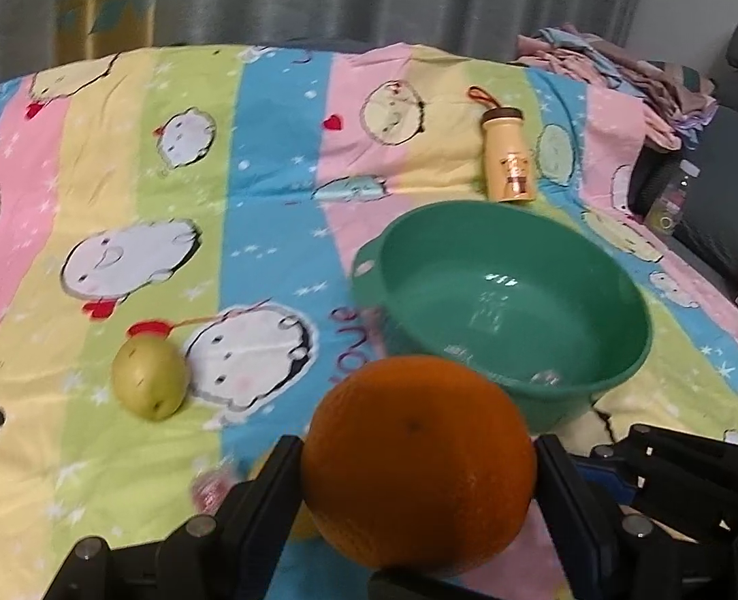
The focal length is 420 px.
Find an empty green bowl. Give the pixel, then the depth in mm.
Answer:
(558, 409), 223 mm

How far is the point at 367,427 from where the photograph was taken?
0.09 meters

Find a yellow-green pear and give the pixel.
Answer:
(148,378)

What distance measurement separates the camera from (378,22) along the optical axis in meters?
0.88

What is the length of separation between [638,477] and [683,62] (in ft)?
4.75

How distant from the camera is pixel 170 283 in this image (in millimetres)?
368

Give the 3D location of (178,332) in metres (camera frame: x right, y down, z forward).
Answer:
(-0.159, 0.023, 0.319)

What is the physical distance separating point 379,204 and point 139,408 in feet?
1.25

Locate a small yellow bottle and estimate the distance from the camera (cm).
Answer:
(510,155), 53.0 cm

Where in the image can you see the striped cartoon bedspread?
(82, 504)

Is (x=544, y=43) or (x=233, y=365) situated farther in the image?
(x=544, y=43)

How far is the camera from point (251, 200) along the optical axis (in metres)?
0.52

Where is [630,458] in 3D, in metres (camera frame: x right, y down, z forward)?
(0.086, 0.052, 0.112)

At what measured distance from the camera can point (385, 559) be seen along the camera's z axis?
8.5cm

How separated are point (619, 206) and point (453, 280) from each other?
0.55 metres

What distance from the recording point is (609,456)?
11.5 centimetres

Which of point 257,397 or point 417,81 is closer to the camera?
point 257,397

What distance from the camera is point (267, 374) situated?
0.957 feet

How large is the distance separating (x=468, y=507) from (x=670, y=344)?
1.329ft

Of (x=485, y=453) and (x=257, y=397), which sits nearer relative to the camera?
(x=485, y=453)

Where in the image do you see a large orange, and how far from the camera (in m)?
(415,464), 0.087 m

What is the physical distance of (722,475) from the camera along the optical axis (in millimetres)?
96
